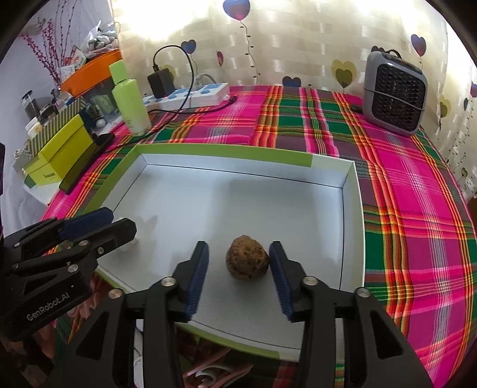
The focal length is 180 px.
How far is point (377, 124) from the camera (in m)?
0.220
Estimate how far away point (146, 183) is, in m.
0.201
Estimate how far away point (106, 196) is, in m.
0.168
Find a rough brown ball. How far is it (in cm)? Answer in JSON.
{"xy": [248, 258], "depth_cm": 10.7}
